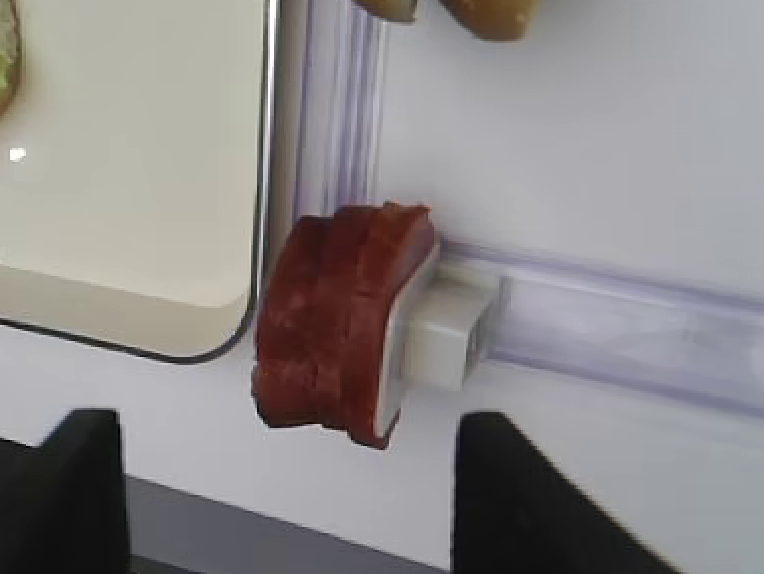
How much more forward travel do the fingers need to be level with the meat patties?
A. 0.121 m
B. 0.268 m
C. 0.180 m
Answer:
A
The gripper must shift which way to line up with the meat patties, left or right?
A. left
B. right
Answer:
B
